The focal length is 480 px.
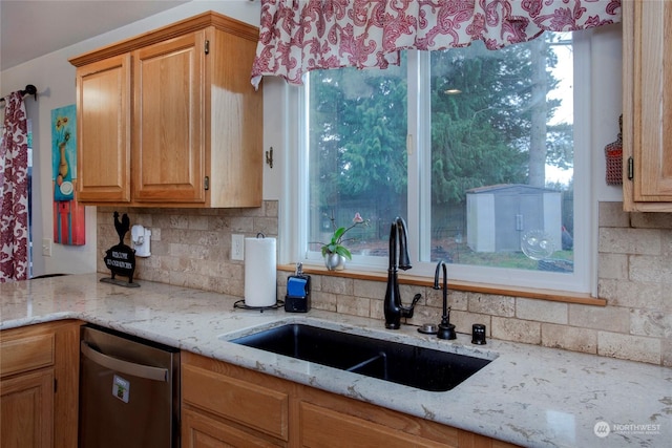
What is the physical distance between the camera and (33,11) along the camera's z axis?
2.68 m

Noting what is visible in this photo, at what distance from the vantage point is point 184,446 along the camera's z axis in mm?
1593

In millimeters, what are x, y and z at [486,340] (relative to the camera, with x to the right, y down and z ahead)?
(494, 382, 1559)

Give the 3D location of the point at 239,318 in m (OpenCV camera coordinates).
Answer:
(-0.38, 0.37, 1.87)

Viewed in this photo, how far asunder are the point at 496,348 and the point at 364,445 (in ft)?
1.79

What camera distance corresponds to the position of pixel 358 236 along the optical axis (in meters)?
2.02

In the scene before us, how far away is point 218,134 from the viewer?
203 centimetres

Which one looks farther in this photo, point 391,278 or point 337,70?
point 337,70

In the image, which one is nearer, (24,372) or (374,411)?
(374,411)

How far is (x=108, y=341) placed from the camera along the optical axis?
6.02ft

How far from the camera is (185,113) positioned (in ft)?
6.84

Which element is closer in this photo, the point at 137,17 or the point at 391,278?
the point at 391,278

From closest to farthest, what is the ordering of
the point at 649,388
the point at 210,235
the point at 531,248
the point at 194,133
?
1. the point at 649,388
2. the point at 531,248
3. the point at 194,133
4. the point at 210,235

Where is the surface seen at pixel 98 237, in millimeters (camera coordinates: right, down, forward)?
(-1554, 89, 3107)

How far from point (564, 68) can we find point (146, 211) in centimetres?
224

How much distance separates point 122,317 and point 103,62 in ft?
4.49

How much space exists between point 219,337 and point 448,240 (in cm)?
90

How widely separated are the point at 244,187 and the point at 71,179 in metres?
1.78

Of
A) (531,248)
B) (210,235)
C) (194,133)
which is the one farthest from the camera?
(210,235)

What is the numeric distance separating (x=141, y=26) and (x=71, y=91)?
0.89 m

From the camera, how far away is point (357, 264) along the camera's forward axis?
2.00 metres

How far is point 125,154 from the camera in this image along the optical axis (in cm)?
235

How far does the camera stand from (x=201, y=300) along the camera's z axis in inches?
87.0
